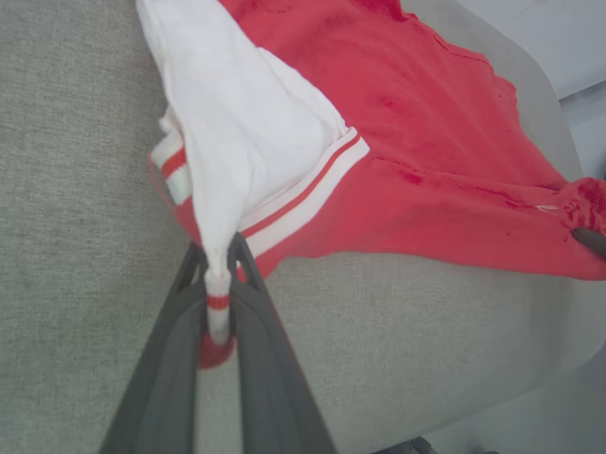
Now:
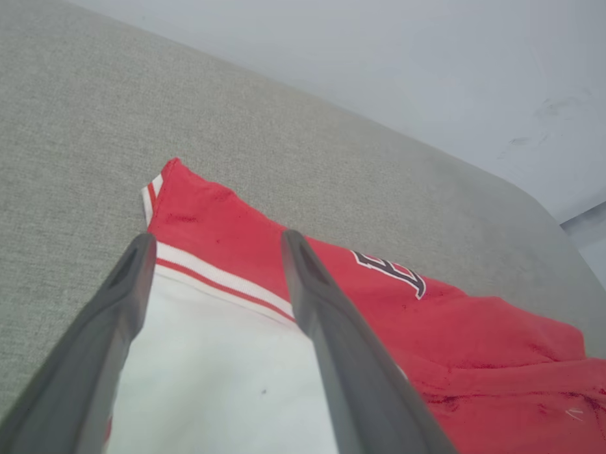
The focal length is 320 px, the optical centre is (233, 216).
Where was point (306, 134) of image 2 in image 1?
out of view
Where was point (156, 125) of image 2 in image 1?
out of view
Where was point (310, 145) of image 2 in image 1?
out of view
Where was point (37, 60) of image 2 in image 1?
out of view
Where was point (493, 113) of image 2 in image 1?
out of view
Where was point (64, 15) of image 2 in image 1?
out of view
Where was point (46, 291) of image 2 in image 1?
[5, 135]
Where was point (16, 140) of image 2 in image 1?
out of view
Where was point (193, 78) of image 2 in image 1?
out of view
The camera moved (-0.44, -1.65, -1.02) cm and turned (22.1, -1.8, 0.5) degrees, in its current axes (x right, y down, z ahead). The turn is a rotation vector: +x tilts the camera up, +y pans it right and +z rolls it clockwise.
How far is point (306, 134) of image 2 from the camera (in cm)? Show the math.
In image 1: out of view, so can't triangulate
Estimated depth ≈ 33.5 cm
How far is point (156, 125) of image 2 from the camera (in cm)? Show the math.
In image 1: out of view, so can't triangulate
Estimated depth ≈ 25.4 cm
